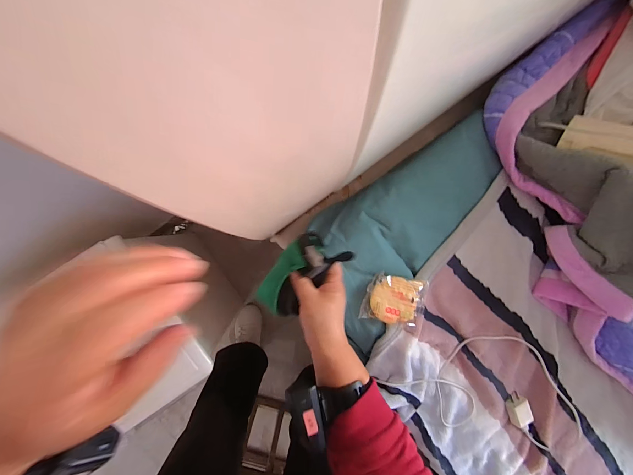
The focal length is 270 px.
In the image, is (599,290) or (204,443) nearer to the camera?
(599,290)

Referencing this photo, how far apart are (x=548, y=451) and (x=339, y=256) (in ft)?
1.785

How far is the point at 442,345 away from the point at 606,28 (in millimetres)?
582

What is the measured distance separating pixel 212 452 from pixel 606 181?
0.793m

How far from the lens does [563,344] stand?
48.6 cm

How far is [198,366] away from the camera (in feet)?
1.744

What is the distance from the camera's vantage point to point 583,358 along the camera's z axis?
48.3cm

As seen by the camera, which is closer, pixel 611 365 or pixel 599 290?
pixel 599 290

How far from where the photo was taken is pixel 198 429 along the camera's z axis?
0.548 m

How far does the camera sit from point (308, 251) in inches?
13.53

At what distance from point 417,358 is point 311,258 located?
27.6 centimetres

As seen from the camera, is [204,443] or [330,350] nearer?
[330,350]

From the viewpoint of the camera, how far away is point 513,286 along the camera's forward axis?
0.475 metres

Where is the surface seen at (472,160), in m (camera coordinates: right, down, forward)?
(0.256, -0.127, 0.450)

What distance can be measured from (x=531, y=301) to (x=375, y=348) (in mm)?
285

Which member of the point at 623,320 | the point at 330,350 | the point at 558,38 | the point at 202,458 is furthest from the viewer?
the point at 202,458

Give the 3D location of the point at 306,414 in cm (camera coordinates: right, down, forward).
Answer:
(-1.1, 19.2, 29.8)

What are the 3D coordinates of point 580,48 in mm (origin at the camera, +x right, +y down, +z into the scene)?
(432, -309, 448)

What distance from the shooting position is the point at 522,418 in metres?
0.489

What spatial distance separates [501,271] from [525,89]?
11.71 inches

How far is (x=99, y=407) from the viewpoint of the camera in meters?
0.133

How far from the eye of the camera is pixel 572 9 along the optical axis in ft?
1.368

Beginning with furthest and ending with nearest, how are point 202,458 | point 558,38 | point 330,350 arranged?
point 202,458 > point 558,38 > point 330,350
